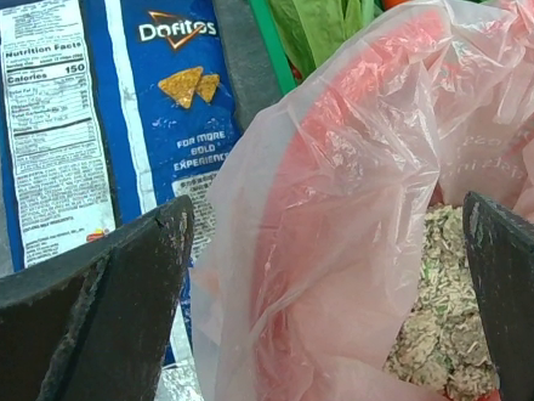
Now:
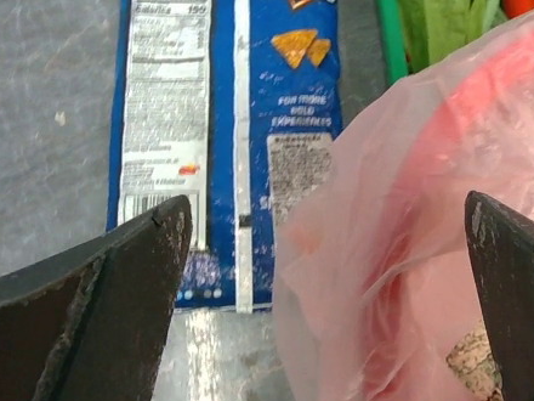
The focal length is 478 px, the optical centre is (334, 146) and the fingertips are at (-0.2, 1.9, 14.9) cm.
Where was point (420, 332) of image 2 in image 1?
[313, 362]
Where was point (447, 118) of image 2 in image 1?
[301, 146]
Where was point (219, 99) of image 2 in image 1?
[115, 155]
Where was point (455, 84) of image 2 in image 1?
[304, 110]
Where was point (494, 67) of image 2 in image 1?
[340, 85]
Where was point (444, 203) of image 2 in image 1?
[314, 231]
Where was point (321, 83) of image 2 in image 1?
[216, 118]
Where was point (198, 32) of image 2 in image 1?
[80, 91]
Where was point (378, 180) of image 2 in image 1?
[245, 222]
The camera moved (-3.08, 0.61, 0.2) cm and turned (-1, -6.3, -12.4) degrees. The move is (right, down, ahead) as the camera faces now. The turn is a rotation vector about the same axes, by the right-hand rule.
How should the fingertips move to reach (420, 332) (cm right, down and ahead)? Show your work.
Match in image 1: (313, 362)
Lens distortion: small
Corrected for the turn = (313, 362) rotated by (1, 6.3, 12.4) degrees = (321, 347)
Disparity in x = 321 - 420 = -99 px
Pixels from centre = 321 - 334 = -13 px
Depth = (focal length * move right - pixels from centre * move ahead) / disparity = (478 * (-3.08) - (-13) * 0.2) / (-99) = (-1472.24 - (-2.6)) / (-99) = -1469.64 / (-99) = 14.8 cm
Right of the camera = (x - centre x) * depth / focal length = (420 - 334) * 14.8 / 478 = 2.7 cm
Down from the camera = (y - centre y) * depth / focal length = (332 - 146) * 14.8 / 478 = 5.8 cm
Offset = (right, down, depth) - fingertips = (2.7, 5.8, 14.8) - (-0.2, 1.9, 14.9) = (2.9, 3.9, -0.1) cm
If I closed now, would that point be between the fingertips? no
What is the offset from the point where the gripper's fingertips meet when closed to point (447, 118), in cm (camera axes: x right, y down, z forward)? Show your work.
Match in image 1: (301, 146)
Lens distortion: small
Corrected for the turn = (301, 146) rotated by (1, 6.3, 12.4) degrees = (355, 136)
Disparity in x = 355 - 447 = -92 px
Pixels from centre = 355 - 334 = 21 px
Depth = (focal length * move right - pixels from centre * move ahead) / disparity = (478 * (-3.08) - 21 * 0.2) / (-92) = (-1472.24 - 4.2) / (-92) = -1476.44 / (-92) = 16.0 cm
Right of the camera = (x - centre x) * depth / focal length = (447 - 334) * 16.0 / 478 = 3.8 cm
Down from the camera = (y - centre y) * depth / focal length = (118 - 146) * 16.0 / 478 = -0.9 cm
Offset = (right, down, depth) - fingertips = (3.8, -0.9, 16.0) - (-0.2, 1.9, 14.9) = (4.0, -2.8, 1.1) cm
If I closed now, would that point be between the fingertips? no
